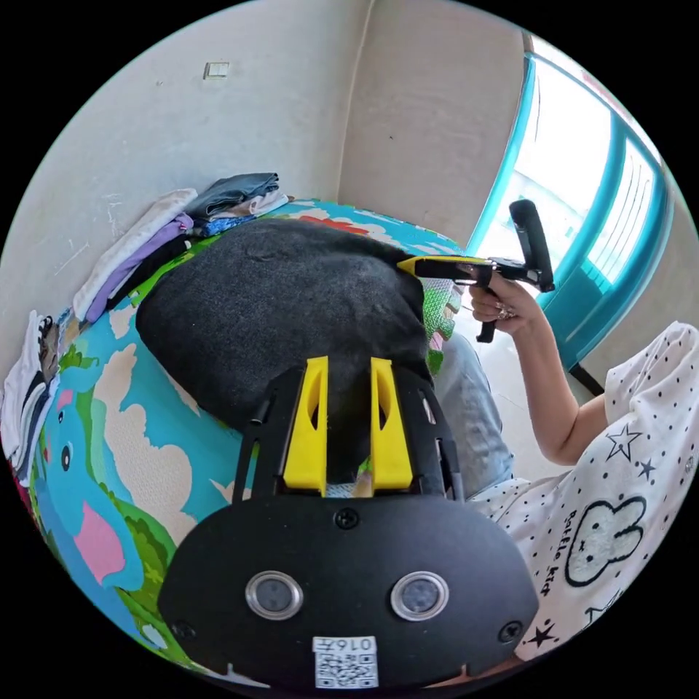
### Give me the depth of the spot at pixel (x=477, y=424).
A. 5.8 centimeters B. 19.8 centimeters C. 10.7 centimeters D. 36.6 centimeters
D.

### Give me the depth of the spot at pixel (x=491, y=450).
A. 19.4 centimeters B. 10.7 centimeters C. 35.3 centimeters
C.

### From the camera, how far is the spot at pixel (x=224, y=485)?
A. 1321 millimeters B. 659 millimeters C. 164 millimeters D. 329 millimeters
C.

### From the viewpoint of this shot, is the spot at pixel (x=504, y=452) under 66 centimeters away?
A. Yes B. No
A.

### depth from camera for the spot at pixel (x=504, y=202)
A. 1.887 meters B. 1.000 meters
B.

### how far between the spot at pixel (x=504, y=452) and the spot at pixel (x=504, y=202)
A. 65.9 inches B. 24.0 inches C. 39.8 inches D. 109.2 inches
A.

